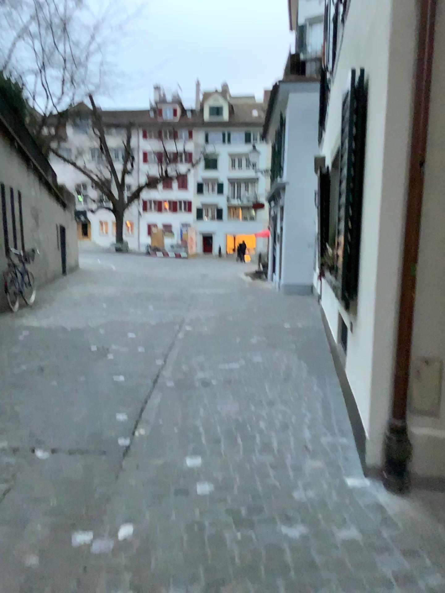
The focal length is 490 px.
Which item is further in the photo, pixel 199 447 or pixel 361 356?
pixel 199 447

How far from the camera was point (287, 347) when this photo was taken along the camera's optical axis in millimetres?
4789

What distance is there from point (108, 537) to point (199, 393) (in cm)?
190

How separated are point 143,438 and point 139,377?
1.12m

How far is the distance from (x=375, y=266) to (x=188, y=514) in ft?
5.12

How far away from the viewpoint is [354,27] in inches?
123

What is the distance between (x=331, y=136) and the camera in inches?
134

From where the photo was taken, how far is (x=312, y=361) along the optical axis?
4.53m

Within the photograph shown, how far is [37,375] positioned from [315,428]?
2332 mm

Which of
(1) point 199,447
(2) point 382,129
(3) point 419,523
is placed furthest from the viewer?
(1) point 199,447

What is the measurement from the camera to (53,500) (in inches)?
96.8

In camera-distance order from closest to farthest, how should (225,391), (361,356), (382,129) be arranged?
(382,129)
(361,356)
(225,391)

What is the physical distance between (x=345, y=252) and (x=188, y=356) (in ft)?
6.69

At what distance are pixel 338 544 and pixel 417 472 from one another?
72 centimetres

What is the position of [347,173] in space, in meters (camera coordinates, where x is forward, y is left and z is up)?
(3.18, -0.82, 0.75)

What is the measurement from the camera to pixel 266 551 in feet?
6.59

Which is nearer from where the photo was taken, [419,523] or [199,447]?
[419,523]

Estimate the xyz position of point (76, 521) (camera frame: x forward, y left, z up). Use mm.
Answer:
(2273, 672, -1071)

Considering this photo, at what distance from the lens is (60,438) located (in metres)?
3.19

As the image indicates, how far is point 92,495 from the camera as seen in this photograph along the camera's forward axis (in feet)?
8.20

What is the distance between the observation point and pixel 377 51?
8.33 feet

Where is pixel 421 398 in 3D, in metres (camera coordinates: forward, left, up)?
(2.48, -1.01, -0.55)
